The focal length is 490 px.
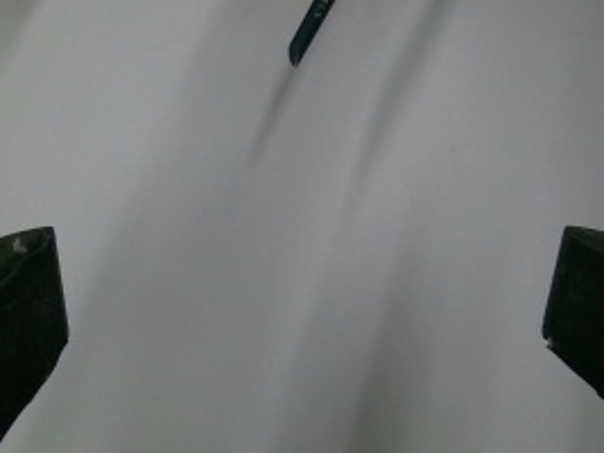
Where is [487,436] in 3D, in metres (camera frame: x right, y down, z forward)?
(0.056, 0.064, 0.150)

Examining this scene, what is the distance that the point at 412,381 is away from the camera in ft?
0.517

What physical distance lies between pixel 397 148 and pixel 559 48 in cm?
7.9

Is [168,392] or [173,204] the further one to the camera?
[173,204]

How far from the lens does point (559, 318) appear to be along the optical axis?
9.4 centimetres

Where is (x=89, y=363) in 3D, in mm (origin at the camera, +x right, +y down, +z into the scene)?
(-75, 48, 166)

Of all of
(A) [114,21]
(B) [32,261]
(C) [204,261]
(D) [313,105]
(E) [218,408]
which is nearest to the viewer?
(B) [32,261]

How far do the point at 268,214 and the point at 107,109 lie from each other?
0.087 metres

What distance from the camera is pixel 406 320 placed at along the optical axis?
0.541 feet

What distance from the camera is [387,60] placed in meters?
0.206

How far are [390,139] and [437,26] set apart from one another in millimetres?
58

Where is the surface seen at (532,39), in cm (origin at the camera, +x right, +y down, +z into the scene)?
(9.2, -7.5, 20.5)

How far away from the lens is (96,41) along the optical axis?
0.222 metres

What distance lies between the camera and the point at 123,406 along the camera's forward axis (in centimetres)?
16.0

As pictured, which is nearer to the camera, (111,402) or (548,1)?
(111,402)

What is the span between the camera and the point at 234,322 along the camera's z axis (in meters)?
0.168

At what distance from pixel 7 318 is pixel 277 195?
0.123 metres

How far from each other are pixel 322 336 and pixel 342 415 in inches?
1.02

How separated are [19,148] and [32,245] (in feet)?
0.488

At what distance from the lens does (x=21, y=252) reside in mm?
78

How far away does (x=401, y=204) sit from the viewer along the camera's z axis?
7.12 inches

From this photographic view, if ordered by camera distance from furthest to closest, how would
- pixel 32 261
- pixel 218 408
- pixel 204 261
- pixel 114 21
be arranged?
pixel 114 21
pixel 204 261
pixel 218 408
pixel 32 261

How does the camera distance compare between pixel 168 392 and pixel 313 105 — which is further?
pixel 313 105
